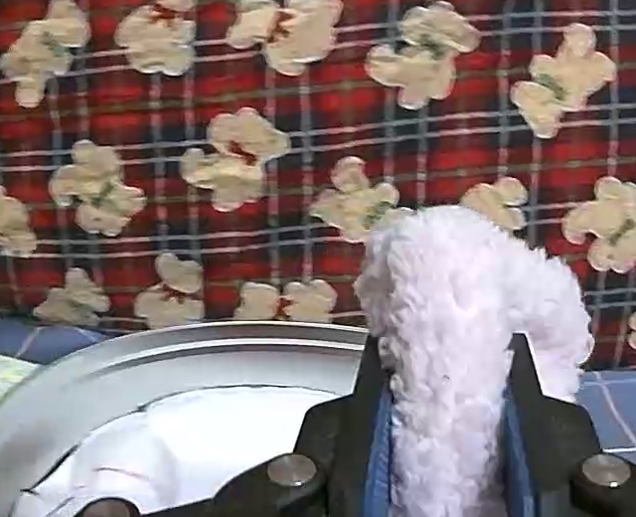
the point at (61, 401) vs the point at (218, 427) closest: The point at (61, 401).
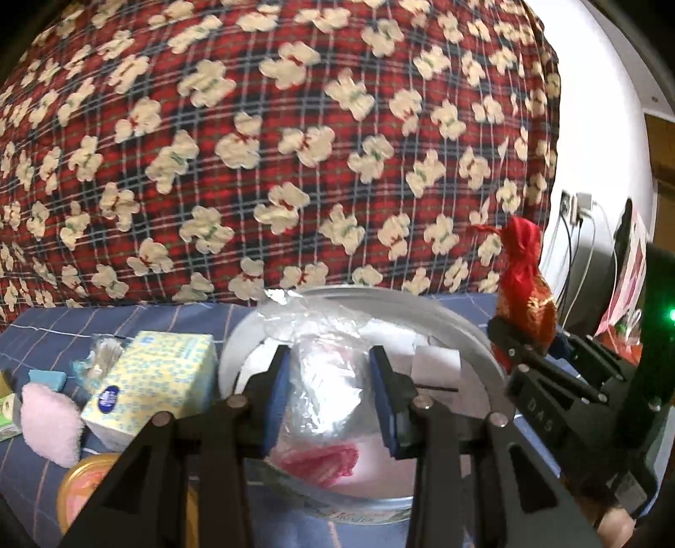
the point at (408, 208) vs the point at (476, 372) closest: The point at (476, 372).
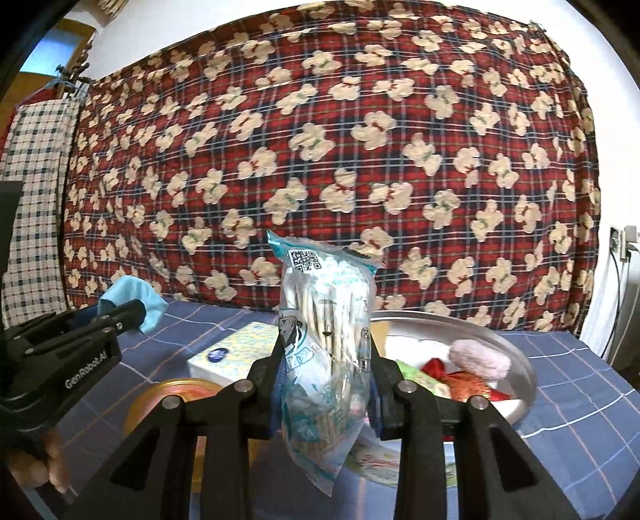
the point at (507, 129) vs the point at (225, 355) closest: The point at (225, 355).
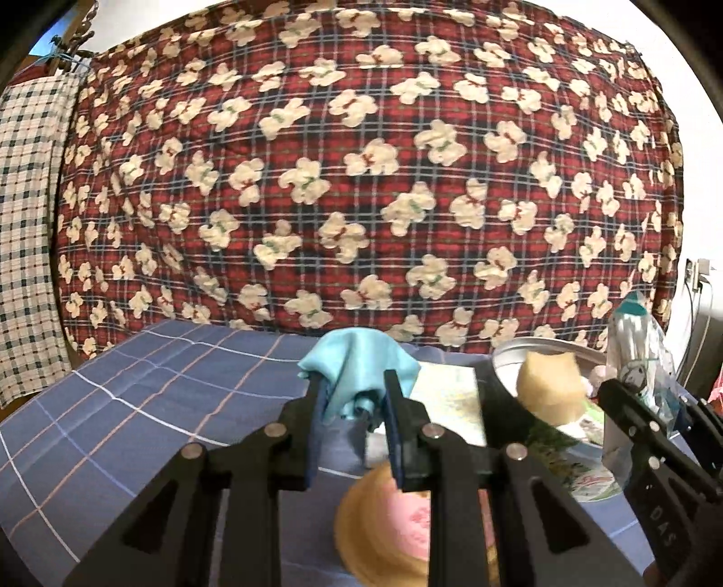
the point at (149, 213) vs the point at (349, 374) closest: The point at (349, 374).
